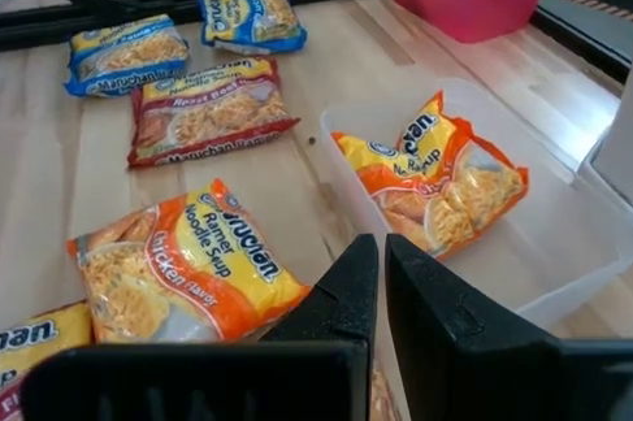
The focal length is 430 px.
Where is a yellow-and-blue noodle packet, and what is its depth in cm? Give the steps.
Position in the image: (130, 55)
Edges: (71, 70), (188, 44)
Span in pixels = sqrt((188 - 71)^2 + (70 - 44)^2) = 120 px
Physical span: about 11.7 cm
Depth = focal length * physical span / span in pixels = 430 * 11.7 / 120 = 41.9 cm
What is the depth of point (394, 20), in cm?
55.5
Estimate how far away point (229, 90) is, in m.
0.38
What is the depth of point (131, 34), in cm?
45.0
